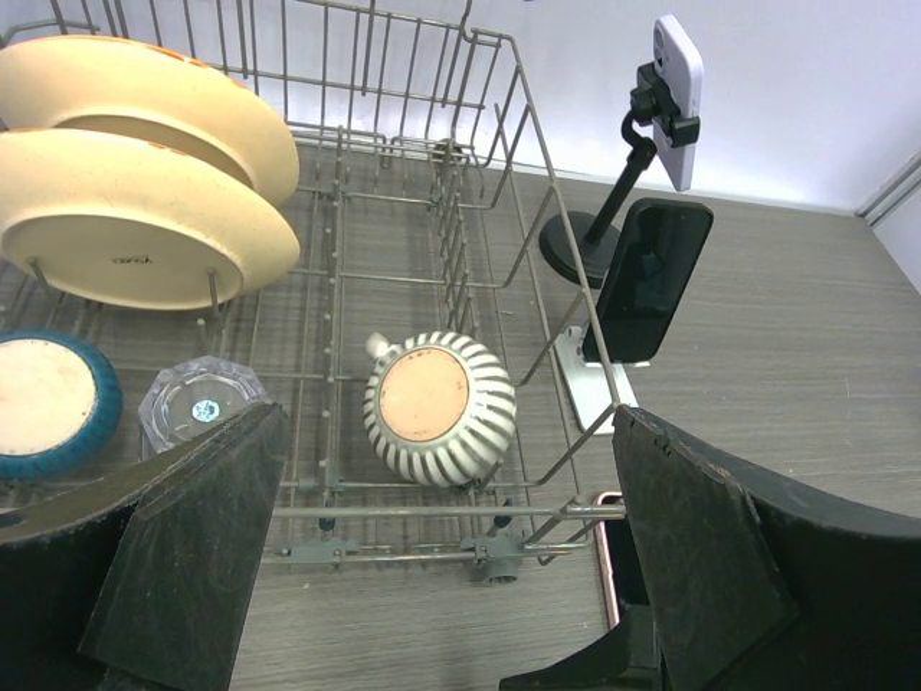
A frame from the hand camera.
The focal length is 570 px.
Swinging the camera to the left, is the phone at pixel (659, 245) lost from view earlier or later than the middle of the current shot?
=> Earlier.
Moving sideways, through which edge could the phone leave the frame after the shorter trip: left or right?
=> Right.
Would swinging the camera left bring the plate at pixel (110, 85) closer to the middle of the image?
=> Yes.
